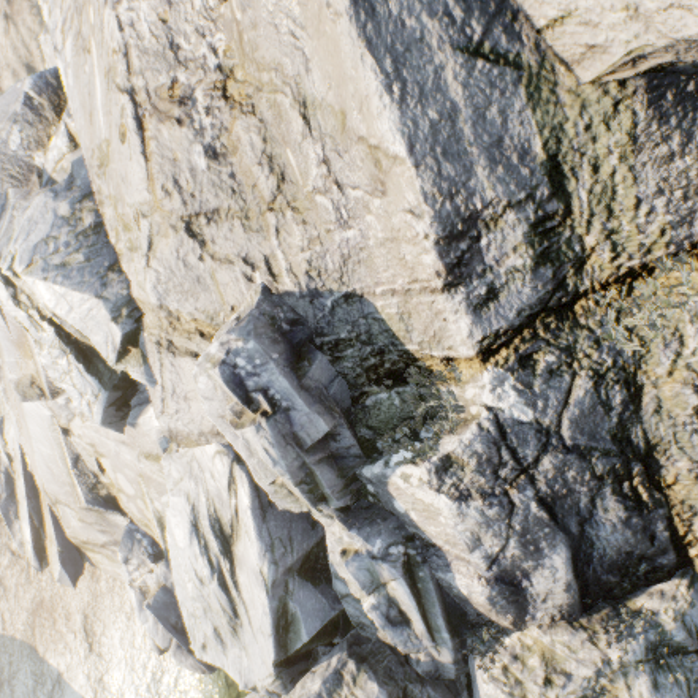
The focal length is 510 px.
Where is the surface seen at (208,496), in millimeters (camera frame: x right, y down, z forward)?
(-3351, 3546, 11708)

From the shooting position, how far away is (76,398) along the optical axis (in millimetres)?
13514

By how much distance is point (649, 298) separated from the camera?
6.65 m

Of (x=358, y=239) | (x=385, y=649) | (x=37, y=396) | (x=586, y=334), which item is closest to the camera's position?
(x=586, y=334)

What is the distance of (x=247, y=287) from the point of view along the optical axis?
941cm

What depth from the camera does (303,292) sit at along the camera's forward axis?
8.90 metres

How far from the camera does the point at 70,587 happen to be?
63.2ft

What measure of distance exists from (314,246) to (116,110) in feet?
15.8

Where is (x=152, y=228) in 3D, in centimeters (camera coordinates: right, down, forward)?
(-381, -227, 1016)

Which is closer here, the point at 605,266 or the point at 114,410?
the point at 605,266

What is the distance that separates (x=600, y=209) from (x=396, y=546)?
6465 mm

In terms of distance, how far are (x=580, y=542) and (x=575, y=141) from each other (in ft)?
19.0

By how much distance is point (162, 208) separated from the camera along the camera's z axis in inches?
389

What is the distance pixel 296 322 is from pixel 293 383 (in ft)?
3.82

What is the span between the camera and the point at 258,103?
8147mm

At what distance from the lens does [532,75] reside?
20.5ft

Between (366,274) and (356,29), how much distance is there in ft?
10.1

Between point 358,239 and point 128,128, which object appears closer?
point 358,239

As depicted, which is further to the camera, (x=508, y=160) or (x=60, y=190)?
(x=60, y=190)

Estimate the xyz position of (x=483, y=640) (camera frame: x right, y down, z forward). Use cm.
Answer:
(251, 544, 888)

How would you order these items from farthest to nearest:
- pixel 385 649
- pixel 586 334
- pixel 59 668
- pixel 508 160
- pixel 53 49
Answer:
pixel 59 668 > pixel 53 49 > pixel 385 649 > pixel 586 334 > pixel 508 160

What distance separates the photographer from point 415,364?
8260mm

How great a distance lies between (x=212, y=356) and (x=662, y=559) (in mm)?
7927
